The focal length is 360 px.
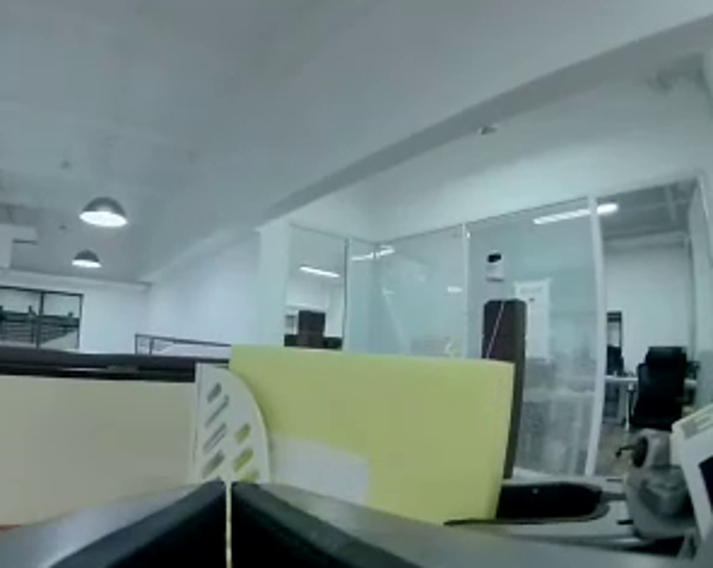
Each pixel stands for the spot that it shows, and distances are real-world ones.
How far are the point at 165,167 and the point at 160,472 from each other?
4.894m

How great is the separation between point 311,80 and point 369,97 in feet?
2.345

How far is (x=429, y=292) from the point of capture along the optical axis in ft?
13.505

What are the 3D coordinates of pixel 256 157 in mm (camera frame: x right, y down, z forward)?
(-840, -1156, 3120)

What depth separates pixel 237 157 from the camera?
11.155ft

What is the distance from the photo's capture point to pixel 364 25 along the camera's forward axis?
2257mm

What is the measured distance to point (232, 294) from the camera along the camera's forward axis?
3789mm

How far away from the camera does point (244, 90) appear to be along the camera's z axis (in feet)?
11.053

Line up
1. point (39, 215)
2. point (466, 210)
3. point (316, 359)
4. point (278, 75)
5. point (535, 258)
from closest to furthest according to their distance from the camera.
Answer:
point (316, 359) < point (278, 75) < point (535, 258) < point (466, 210) < point (39, 215)

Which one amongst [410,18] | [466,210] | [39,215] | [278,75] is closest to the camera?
[410,18]

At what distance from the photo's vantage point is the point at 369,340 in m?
4.533

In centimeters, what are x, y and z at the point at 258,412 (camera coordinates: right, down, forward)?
(-7.2, 10.1, 26.6)

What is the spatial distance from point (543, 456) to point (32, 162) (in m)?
6.744

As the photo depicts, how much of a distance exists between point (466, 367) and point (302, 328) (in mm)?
2324

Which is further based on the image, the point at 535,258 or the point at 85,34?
the point at 535,258

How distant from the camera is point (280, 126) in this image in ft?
9.417

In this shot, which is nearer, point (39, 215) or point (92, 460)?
point (92, 460)

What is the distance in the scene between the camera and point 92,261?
4.634m

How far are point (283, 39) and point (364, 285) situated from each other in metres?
2.829

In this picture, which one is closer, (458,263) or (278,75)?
(278,75)

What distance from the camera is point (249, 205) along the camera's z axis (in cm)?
310.9

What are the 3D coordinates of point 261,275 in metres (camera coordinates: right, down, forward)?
(-0.891, -0.088, 3.408)

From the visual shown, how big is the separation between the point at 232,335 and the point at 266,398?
362.7 cm
